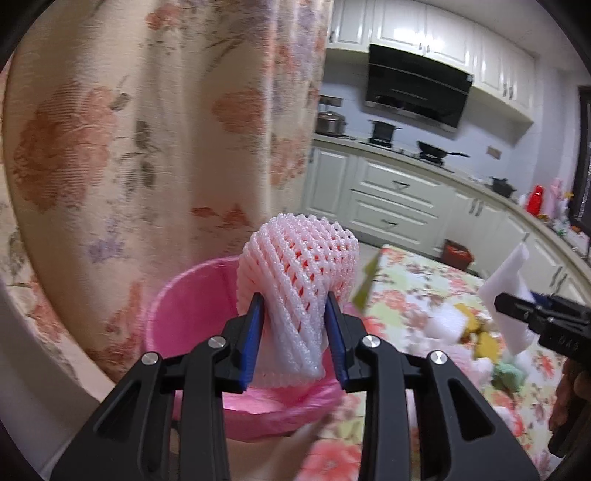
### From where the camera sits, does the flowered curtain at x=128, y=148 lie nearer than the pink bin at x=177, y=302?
yes

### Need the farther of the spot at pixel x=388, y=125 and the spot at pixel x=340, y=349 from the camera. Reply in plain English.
I'd go with the spot at pixel x=388, y=125.

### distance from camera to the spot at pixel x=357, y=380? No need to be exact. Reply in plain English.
Maybe 6 centimeters.

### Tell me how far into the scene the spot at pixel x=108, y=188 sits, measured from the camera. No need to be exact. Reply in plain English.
14 centimeters, roughly.

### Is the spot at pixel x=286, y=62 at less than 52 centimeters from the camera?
yes

